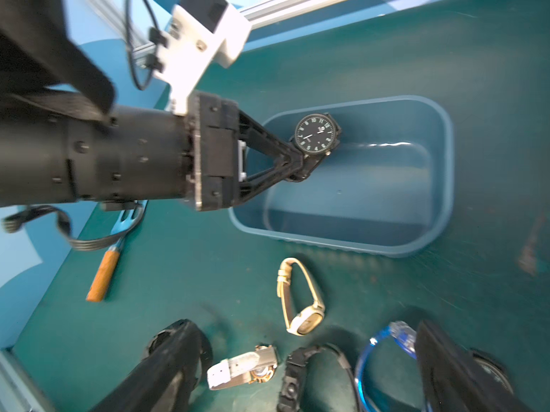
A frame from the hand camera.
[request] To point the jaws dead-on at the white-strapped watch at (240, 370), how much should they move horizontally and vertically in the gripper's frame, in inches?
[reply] left: 2.2 in, then down: 5.6 in
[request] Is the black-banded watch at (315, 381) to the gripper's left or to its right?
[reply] right
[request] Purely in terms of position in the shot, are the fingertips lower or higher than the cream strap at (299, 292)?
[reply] lower
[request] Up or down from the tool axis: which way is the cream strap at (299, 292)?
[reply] down
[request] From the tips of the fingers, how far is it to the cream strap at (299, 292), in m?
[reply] ~0.201 m
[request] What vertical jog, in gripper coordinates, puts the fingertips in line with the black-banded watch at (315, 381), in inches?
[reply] down: 6.7 in
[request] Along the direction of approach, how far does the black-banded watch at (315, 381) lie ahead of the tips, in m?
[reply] ~0.082 m
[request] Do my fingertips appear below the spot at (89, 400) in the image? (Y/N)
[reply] N
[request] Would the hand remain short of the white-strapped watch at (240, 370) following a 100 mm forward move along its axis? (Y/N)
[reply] N
